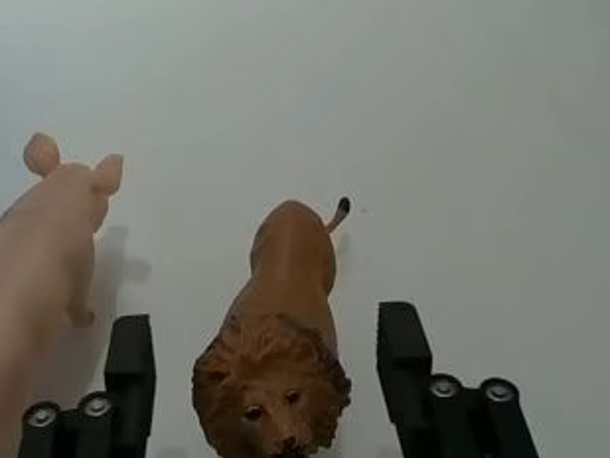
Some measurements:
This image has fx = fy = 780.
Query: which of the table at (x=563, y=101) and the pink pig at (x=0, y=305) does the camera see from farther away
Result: the table
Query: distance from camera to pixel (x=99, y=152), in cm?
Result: 28.4 cm
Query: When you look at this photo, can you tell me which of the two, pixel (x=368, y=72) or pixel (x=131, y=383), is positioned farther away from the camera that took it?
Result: pixel (x=368, y=72)
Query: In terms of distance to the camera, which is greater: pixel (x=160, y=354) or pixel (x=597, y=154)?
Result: pixel (x=597, y=154)
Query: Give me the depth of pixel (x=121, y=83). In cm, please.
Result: 31.0 cm
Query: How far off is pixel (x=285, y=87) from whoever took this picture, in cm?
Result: 32.0 cm
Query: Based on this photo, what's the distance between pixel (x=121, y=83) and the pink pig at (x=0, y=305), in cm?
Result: 15.3 cm
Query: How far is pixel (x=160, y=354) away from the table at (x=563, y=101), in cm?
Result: 20.3 cm
